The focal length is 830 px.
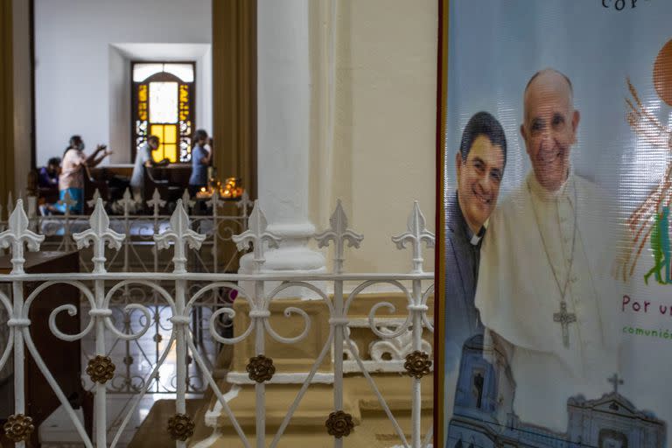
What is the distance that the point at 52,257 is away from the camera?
11.7ft

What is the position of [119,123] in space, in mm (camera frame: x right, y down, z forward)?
(-5200, -2406, 19844)

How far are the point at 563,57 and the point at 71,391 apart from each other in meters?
3.10

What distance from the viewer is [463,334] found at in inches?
73.5

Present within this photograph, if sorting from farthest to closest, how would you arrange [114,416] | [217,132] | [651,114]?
[217,132]
[114,416]
[651,114]

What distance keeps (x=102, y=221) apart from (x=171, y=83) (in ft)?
60.6

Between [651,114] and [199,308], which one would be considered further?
[199,308]

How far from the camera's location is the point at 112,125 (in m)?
19.5

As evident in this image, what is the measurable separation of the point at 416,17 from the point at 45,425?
10.2 ft

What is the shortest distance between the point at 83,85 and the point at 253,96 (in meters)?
8.75

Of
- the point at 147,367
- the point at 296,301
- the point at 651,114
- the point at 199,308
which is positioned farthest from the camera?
the point at 199,308

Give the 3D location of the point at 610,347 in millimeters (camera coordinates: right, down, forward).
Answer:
(539, 243, 1624)

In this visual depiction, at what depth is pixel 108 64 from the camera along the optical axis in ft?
62.7

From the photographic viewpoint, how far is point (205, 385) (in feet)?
18.5

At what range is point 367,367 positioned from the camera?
139 inches

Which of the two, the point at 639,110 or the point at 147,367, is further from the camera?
the point at 147,367

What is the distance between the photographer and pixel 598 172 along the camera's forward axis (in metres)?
1.63

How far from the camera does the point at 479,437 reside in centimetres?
183

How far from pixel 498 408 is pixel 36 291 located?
162 cm

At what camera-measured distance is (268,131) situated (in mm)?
3359

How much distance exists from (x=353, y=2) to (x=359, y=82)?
0.36m

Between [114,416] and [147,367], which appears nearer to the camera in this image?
[114,416]

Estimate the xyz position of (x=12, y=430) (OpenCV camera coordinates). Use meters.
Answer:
(-1.09, 0.69, 2.78)
